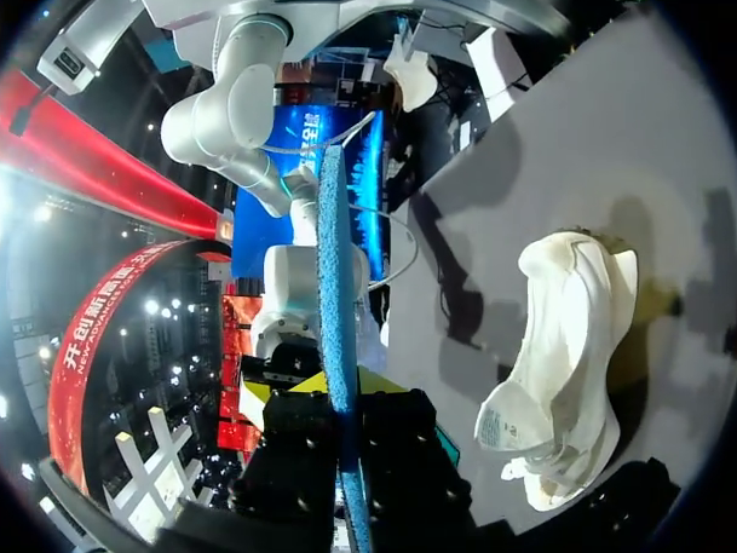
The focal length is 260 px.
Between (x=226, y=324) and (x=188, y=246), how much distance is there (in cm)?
235.7

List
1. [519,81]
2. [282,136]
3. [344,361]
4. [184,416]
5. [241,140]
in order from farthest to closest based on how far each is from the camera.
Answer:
1. [184,416]
2. [282,136]
3. [519,81]
4. [241,140]
5. [344,361]

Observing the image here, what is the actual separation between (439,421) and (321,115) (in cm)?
270.2

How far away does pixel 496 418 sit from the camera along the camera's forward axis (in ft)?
0.492

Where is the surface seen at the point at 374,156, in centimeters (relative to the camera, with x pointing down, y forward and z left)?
(-118.2, 234.2, -6.6)

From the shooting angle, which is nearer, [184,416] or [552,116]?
[552,116]

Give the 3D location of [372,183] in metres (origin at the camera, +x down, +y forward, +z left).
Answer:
(-0.889, 2.340, -0.038)

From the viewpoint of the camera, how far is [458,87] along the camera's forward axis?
1.607 metres

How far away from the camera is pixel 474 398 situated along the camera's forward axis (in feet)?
1.292

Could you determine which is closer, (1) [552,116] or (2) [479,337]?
(1) [552,116]

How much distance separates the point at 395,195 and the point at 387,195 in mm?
98

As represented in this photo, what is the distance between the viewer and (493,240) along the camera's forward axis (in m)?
0.377

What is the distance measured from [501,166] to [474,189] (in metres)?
0.087

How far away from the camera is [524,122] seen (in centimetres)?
26.7

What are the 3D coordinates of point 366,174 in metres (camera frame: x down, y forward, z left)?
(-0.980, 2.343, 0.019)

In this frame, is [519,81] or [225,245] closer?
[519,81]

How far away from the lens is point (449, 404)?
480 millimetres

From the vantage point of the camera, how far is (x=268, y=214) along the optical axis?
2166mm

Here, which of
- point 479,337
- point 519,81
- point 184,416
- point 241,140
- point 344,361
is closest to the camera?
point 344,361

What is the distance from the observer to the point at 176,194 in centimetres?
408.5

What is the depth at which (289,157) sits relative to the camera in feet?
7.089

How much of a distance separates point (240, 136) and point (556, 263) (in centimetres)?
38.5

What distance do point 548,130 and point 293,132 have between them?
2529 mm
